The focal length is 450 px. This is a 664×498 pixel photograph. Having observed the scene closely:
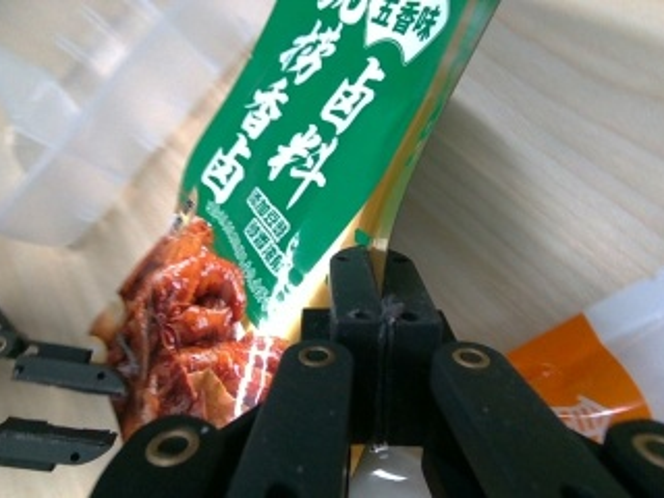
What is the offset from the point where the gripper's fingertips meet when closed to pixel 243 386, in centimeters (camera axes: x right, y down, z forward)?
(-3.3, 3.4, 2.5)

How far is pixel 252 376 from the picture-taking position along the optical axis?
0.137 m

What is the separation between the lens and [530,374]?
4.64 inches

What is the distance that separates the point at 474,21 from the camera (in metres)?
0.092

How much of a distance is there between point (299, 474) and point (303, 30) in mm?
135

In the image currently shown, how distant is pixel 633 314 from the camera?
116 mm

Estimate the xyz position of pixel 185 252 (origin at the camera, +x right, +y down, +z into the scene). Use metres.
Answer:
(-0.056, 0.001, 0.171)

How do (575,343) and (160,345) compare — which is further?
(160,345)

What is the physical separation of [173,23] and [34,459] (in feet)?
0.594

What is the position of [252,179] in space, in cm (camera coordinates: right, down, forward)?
(-2.8, -2.4, 15.6)

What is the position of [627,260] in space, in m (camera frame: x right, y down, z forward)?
(0.092, 0.004, 0.142)

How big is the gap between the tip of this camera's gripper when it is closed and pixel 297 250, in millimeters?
25

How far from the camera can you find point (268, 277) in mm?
141

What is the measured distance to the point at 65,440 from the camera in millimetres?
157

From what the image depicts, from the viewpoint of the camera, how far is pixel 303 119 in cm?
13.6

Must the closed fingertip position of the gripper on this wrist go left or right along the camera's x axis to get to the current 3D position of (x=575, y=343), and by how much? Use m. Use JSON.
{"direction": "right", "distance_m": 0.057}

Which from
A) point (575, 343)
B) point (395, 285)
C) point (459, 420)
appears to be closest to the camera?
point (459, 420)

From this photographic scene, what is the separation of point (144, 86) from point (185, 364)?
13.0cm

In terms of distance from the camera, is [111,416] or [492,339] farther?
[111,416]

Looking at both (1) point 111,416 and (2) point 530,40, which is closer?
(2) point 530,40

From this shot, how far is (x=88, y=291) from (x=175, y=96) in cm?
11.1

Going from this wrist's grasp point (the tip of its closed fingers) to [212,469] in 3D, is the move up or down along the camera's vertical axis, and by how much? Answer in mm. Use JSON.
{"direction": "down", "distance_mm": 17}

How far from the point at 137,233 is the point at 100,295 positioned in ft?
0.122

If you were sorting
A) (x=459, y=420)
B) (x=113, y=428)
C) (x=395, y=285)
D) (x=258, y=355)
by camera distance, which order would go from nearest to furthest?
(x=459, y=420) < (x=395, y=285) < (x=258, y=355) < (x=113, y=428)

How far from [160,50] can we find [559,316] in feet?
0.634

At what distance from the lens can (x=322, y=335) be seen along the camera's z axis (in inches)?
3.45

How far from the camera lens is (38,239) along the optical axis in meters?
0.223
